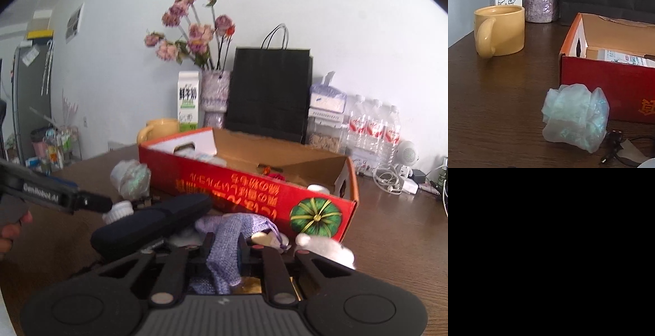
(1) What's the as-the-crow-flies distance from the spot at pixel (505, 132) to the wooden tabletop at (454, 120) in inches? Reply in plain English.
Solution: I'd say 2.6 inches.
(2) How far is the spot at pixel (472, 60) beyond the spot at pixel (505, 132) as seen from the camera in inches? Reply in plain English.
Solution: Estimated 6.5 inches.
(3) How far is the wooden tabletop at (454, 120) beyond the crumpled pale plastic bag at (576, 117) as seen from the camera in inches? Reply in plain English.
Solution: 2.6 inches, approximately.
